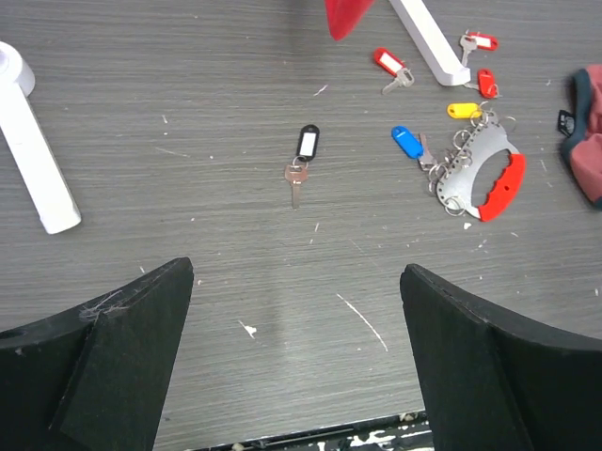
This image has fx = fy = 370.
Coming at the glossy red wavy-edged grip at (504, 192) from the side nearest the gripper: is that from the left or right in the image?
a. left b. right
a

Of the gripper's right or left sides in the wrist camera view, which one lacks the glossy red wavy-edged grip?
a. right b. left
b

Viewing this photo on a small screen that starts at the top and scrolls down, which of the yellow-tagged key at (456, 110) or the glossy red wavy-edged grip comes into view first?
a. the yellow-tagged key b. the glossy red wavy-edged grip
a

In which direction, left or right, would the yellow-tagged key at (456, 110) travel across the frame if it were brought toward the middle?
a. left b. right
a

